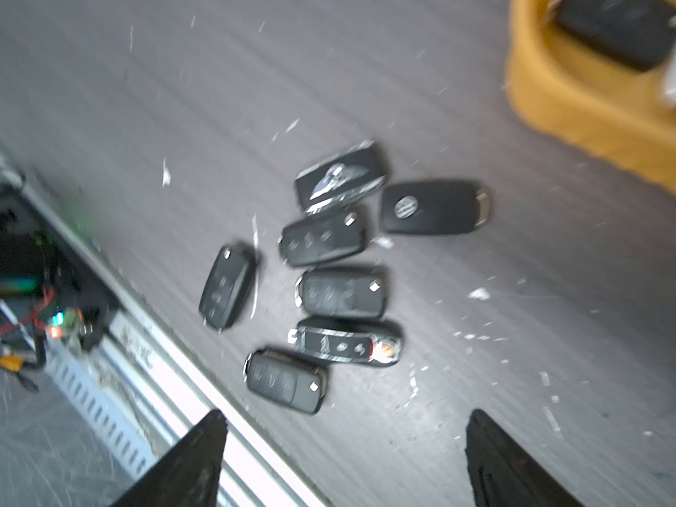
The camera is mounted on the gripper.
Is the spot at (238, 345) located more distant from the camera compared to the spot at (422, 189)? Format: JSON
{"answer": true}
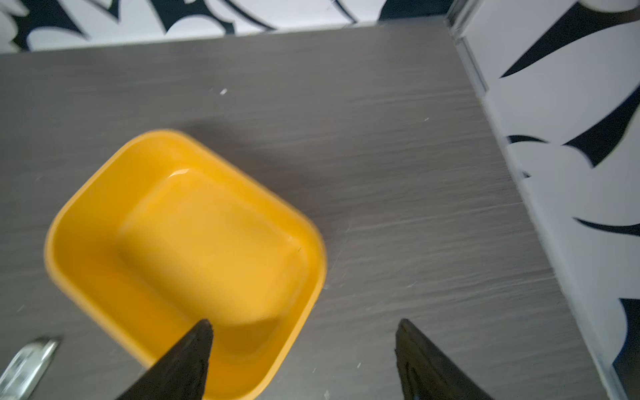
Is the spot at (449, 369) located more distant from the camera compared to the spot at (367, 35)? Format: JSON
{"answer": false}
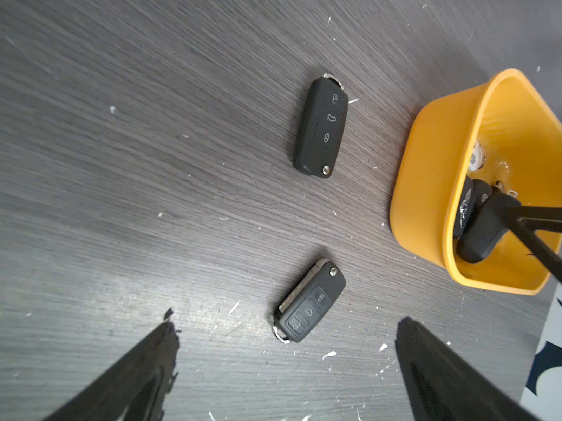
Is the spot at (158, 185) located more distant from the camera compared to the spot at (269, 273)? Format: JSON
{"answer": false}
